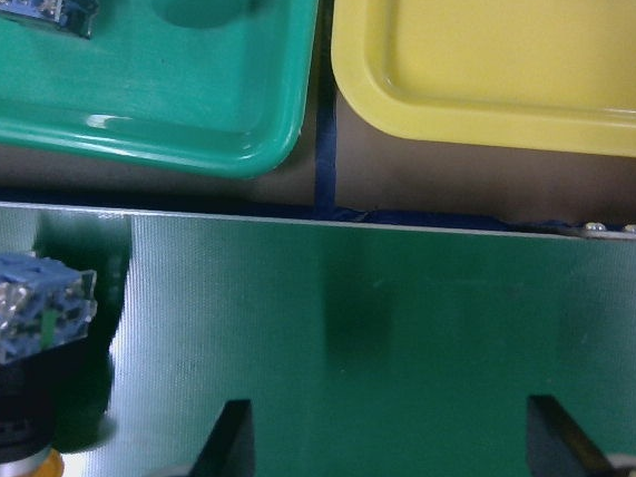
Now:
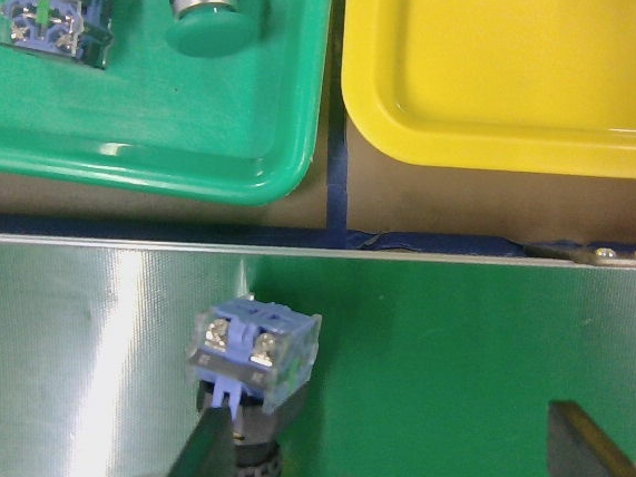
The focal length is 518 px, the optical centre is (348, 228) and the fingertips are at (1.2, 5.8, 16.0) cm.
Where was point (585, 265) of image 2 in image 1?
[574, 238]
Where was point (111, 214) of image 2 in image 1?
[94, 187]
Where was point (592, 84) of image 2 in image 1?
[583, 63]
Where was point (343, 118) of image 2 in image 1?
[333, 93]
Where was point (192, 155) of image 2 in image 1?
[178, 128]
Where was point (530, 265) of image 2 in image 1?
[520, 237]
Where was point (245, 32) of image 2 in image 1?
[234, 2]
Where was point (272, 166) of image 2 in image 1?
[259, 139]
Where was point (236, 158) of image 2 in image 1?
[223, 132]
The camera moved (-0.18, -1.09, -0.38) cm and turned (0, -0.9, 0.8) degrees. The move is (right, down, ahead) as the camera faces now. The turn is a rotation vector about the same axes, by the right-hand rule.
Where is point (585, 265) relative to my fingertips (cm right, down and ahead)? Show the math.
Match in image 1: (574, 238)
Lens distortion: small
Without the rotation = (574, 238) rotated by (0, 0.9, -0.8) degrees = (584, 235)
Disparity in y = 235 - 265 = -30 px
Pixels from centre = 235 - 228 = 7 px
Depth = (focal length * move down - pixels from centre * move ahead) / disparity = (518 * (-1.09) - 7 * (-0.38)) / (-30) = (-564.62 - (-2.66)) / (-30) = -561.96 / (-30) = 18.7 cm
Right of the camera = (x - centre x) * depth / focal length = (585 - 348) * 18.7 / 518 = 8.6 cm
Down from the camera = (y - centre y) * depth / focal length = (265 - 228) * 18.7 / 518 = 1.3 cm
Offset = (right, down, depth) - fingertips = (8.6, 1.3, 18.7) - (1.2, 5.8, 16.0) = (7.4, -4.5, 2.7) cm
Is that point where the fingertips would close? no
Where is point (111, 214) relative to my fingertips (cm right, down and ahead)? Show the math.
Match in image 1: (94, 187)
Lens distortion: small
Without the rotation = (94, 187) rotated by (0, 0.9, -0.8) degrees = (103, 191)
Disparity in y = 191 - 214 = -23 px
Pixels from centre = 191 - 228 = -37 px
Depth = (focal length * move down - pixels from centre * move ahead) / disparity = (518 * (-1.09) - (-37) * (-0.38)) / (-23) = (-564.62 - 14.06) / (-23) = -578.68 / (-23) = 25.2 cm
Right of the camera = (x - centre x) * depth / focal length = (111 - 348) * 25.2 / 518 = -11.5 cm
Down from the camera = (y - centre y) * depth / focal length = (214 - 228) * 25.2 / 518 = -0.7 cm
Offset = (right, down, depth) - fingertips = (-11.5, -0.7, 25.2) - (1.2, 5.8, 16.0) = (-12.7, -6.5, 9.2) cm
Is that point where the fingertips would close? no
